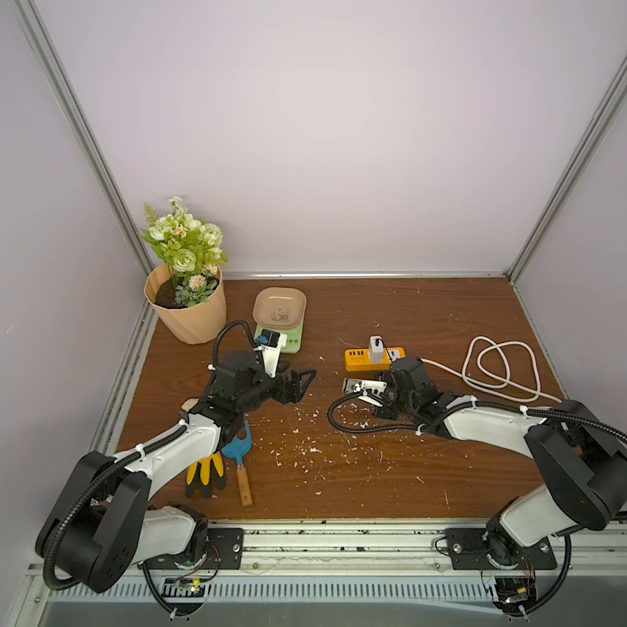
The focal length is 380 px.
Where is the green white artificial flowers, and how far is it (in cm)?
(191, 250), 91.8 cm
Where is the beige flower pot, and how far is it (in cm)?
(192, 304), 92.1 cm
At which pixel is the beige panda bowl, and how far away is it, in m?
(274, 308), 1.103 m
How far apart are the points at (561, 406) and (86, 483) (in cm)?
60.3
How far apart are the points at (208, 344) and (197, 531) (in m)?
0.517
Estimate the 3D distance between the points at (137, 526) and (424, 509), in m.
0.591
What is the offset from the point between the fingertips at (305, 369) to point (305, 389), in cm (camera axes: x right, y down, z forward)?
0.1, 3.2, -6.6
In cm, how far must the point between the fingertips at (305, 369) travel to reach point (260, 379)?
12.8
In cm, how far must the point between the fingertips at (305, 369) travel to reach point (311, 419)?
15.6
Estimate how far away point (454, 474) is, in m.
0.841
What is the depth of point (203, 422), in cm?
61.6
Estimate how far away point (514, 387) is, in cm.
96.8
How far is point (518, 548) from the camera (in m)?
0.632
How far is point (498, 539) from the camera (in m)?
0.652
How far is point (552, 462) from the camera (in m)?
0.456
